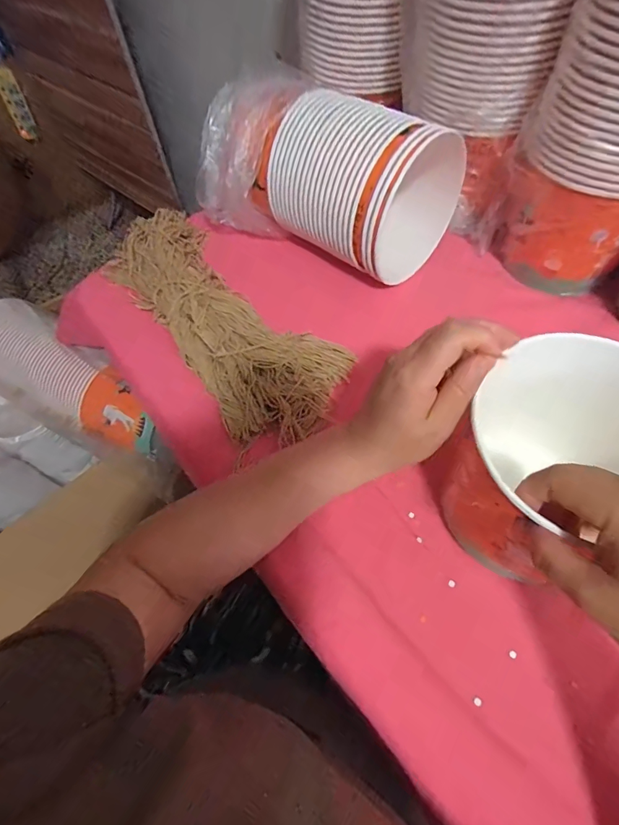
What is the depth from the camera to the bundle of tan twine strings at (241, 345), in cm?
49.9
